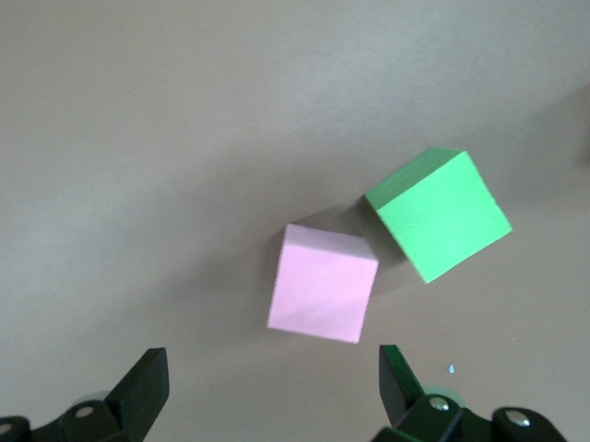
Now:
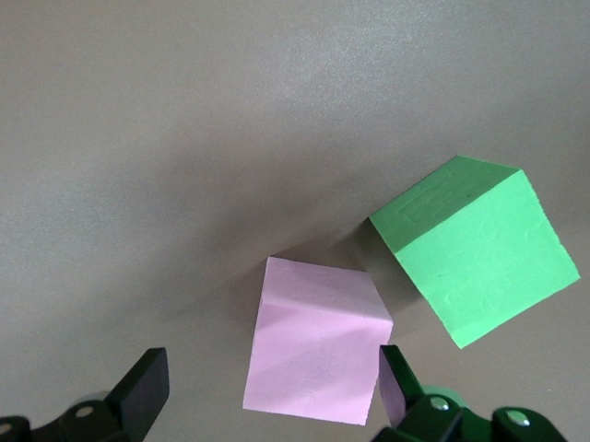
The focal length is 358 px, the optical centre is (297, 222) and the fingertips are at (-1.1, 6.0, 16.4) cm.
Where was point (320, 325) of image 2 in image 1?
[326, 263]
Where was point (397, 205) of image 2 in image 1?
[385, 183]
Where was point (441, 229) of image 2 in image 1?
[410, 193]
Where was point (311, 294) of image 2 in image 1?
[319, 243]
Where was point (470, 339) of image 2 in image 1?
[434, 275]
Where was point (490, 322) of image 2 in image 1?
[449, 263]
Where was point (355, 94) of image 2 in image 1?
[354, 101]
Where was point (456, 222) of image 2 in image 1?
[421, 188]
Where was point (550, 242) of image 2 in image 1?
[489, 203]
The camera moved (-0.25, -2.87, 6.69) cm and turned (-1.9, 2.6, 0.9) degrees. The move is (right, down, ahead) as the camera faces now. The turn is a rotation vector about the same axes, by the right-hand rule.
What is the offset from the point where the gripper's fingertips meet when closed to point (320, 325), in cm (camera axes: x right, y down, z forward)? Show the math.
Same point in image 1: (326, 263)
Lens distortion: small
Without the rotation = (326, 263) rotated by (1.9, -2.6, -0.9) degrees = (310, 251)
Disparity in y = 251 − 325 = -74 px
Pixels from centre = 251 − 222 = 29 px
Depth = (focal length × move down − pixels from centre × move ahead) ÷ disparity = (358 × (-2.87) − 29 × 6.69) ÷ (-74) = (-1027.46 − 194.01) ÷ (-74) = -1221.47 ÷ (-74) = 16.5 cm
Right of the camera = (x − centre x) × depth ÷ focal length = (320 − 297) × 16.5 ÷ 358 = 1.1 cm
Down from the camera = (y − centre y) × depth ÷ focal length = (325 − 222) × 16.5 ÷ 358 = 4.7 cm
Offset = (right, down, depth) − fingertips = (1.1, 4.7, 16.5) − (-1.1, 6.0, 16.4) = (2.2, -1.3, 0.1) cm
Between the fingers? maybe
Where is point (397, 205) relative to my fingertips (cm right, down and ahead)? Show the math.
Same point in image 1: (385, 183)
Lens distortion: small
Without the rotation = (385, 183) rotated by (1.9, -2.6, -0.9) degrees = (368, 170)
Disparity in y = 170 − 205 = -35 px
Pixels from centre = 170 − 222 = -52 px
Depth = (focal length × move down − pixels from centre × move ahead) ÷ disparity = (358 × (-2.87) − (-52) × 6.69) ÷ (-35) = (-1027.46 − (-347.88)) ÷ (-35) = -679.58 ÷ (-35) = 19.4 cm
Right of the camera = (x − centre x) × depth ÷ focal length = (397 − 297) × 19.4 ÷ 358 = 5.4 cm
Down from the camera = (y − centre y) × depth ÷ focal length = (205 − 222) × 19.4 ÷ 358 = -0.9 cm
Offset = (right, down, depth) − fingertips = (5.4, -0.9, 19.4) − (-1.1, 6.0, 16.4) = (6.5, -6.9, 3.0) cm
Between the fingers? no
